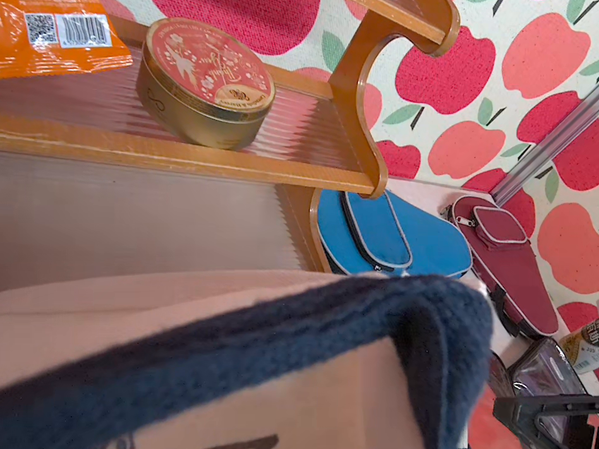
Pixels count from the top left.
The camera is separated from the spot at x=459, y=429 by 81 mm.
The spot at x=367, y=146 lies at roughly 426 mm from the camera.
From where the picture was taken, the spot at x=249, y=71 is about 366 mm away.
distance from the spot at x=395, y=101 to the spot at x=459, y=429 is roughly 628 mm
